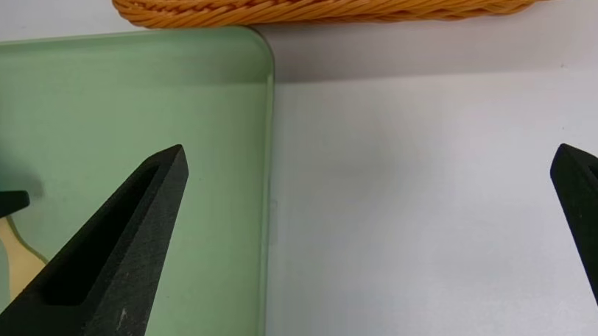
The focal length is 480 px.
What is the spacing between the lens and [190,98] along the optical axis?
364mm

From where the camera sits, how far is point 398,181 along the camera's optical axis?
318 mm

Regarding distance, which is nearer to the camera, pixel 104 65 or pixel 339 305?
pixel 339 305

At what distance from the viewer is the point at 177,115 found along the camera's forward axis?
36.4 centimetres

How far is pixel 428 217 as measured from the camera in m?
0.31

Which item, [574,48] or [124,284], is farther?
[574,48]

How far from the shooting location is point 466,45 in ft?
1.06

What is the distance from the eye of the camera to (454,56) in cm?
32.5

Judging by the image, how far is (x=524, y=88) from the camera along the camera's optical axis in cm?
30.9

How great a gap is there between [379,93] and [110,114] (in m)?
0.21

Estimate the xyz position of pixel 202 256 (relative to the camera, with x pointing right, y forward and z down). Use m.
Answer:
(-0.067, 0.340, 0.063)

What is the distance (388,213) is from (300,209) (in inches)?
2.39

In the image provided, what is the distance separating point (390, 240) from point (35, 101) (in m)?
0.30

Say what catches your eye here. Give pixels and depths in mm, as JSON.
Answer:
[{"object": "tray", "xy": [145, 96], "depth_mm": 374}, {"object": "orange basket", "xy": [367, 2], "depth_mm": 250}]

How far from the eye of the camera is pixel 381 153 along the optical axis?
1.065 feet

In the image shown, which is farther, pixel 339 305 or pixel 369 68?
pixel 369 68

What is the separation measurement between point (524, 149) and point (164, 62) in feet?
0.88

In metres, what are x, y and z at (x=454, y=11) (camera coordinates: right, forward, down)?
(0.107, 0.323, -0.107)
